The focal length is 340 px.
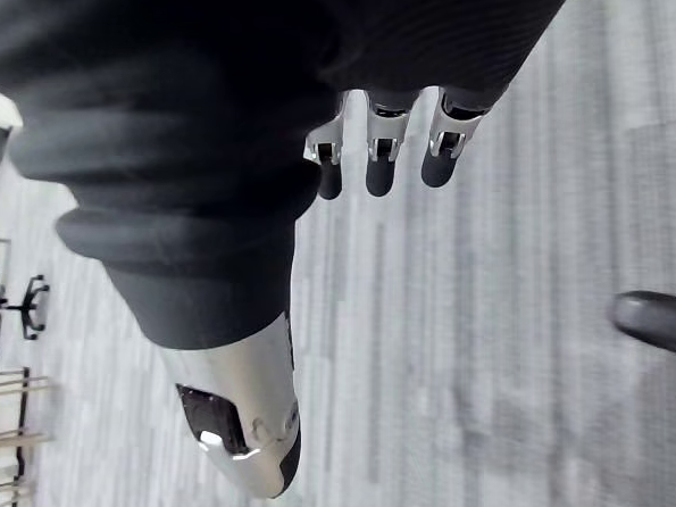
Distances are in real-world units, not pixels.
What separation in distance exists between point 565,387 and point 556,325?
0.291 ft

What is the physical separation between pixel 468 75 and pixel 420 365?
63.1cm

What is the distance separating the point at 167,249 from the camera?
0.186ft

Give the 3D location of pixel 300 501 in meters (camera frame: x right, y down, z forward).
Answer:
(-0.085, 0.565, 0.767)

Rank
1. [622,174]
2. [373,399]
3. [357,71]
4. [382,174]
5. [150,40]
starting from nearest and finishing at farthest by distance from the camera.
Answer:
1. [150,40]
2. [357,71]
3. [382,174]
4. [622,174]
5. [373,399]

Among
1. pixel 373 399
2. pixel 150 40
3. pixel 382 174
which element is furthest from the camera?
pixel 373 399

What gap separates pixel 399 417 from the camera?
654 mm

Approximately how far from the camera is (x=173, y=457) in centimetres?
115.2

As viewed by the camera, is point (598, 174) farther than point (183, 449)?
No

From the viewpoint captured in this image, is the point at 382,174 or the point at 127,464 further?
the point at 127,464

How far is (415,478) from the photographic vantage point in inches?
24.24

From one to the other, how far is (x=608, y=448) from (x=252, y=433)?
0.60 metres

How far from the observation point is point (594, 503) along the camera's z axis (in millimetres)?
465

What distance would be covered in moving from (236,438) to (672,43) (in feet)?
2.44

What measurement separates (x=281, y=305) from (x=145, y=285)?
2.7cm

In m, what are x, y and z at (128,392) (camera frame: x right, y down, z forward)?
(-0.895, 0.596, 1.434)

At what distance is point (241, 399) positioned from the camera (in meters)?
0.07

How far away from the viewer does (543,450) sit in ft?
1.67

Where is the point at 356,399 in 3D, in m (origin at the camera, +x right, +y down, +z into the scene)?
(0.038, 0.310, 0.723)

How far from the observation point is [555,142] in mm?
567

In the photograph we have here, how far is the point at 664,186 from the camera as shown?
0.48 m

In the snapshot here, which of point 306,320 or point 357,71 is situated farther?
point 306,320

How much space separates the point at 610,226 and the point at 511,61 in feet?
1.83
